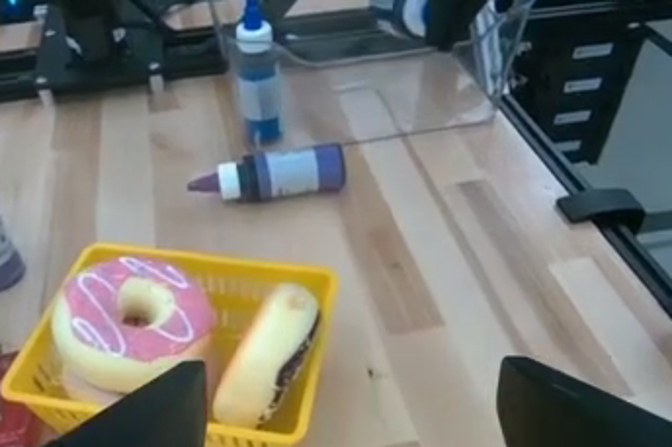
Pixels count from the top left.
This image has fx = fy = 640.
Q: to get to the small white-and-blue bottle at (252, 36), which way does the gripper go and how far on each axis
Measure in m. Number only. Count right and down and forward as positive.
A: -0.05, -0.06, 0.42
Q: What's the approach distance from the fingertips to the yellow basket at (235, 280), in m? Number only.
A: 0.25
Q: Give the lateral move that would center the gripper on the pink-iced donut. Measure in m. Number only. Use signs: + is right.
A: -0.10
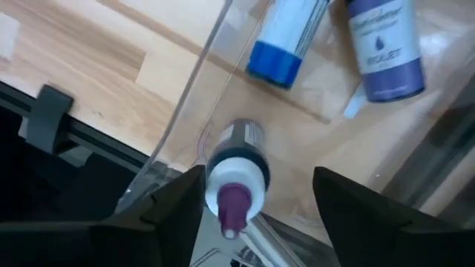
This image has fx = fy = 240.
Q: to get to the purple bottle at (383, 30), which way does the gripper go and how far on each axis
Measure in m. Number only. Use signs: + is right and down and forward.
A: 0.08, -0.06, 0.06
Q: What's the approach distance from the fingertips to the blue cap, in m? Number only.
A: 0.06
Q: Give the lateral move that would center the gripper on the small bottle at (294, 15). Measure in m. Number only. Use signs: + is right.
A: 0.02
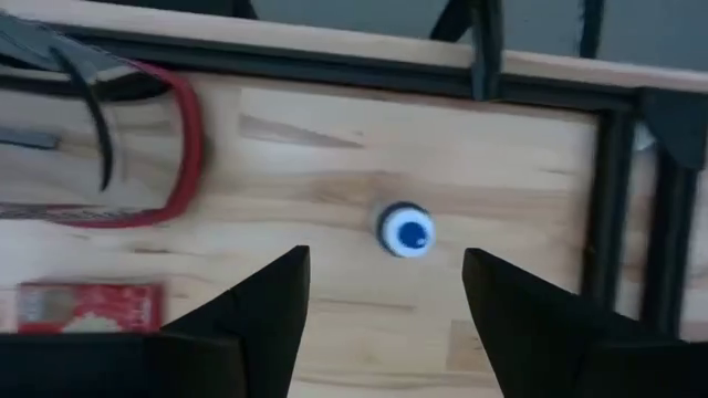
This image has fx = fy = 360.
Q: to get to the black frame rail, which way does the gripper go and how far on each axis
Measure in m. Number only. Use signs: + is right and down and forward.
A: 0.25, -0.02, 0.20
